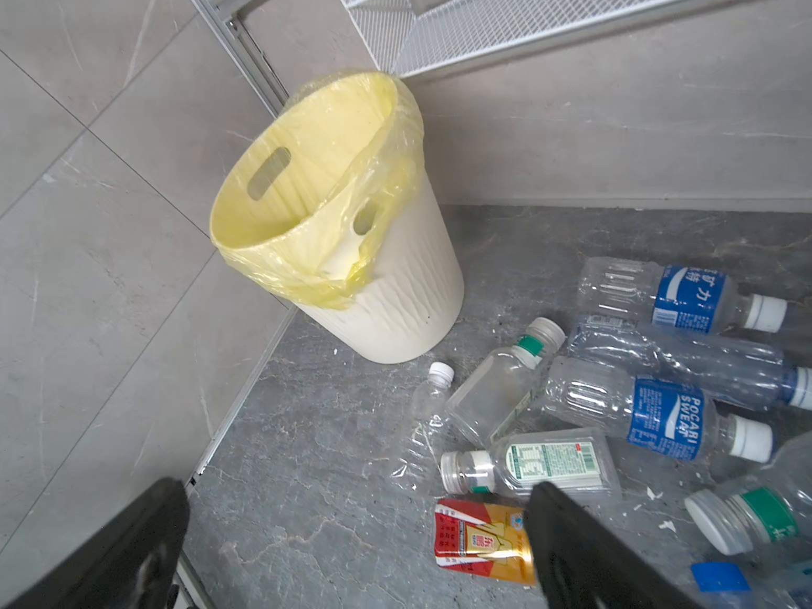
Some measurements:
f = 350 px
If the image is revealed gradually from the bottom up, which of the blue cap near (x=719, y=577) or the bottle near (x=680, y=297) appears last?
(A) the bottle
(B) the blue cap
(A)
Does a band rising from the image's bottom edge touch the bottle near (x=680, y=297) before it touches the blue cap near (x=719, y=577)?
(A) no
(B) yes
(A)
